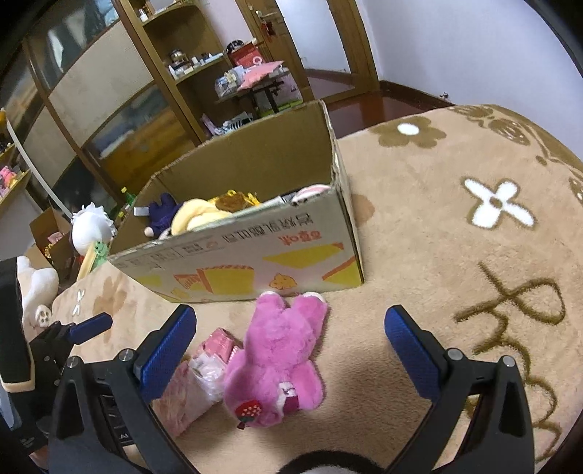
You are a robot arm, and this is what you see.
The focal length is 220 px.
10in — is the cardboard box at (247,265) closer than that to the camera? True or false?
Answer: true
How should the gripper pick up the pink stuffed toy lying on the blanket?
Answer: Squeeze it gently around the body
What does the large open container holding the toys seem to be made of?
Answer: It seems to be made of cardboard.
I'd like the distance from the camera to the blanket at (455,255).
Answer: Seen from the camera, the blanket at (455,255) lies at a depth of 6.1in.
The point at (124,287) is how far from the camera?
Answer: The point at (124,287) is at a depth of 12.5in.
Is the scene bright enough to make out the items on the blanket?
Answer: Yes, the scene is well lit and the items on the blanket are easy to see.
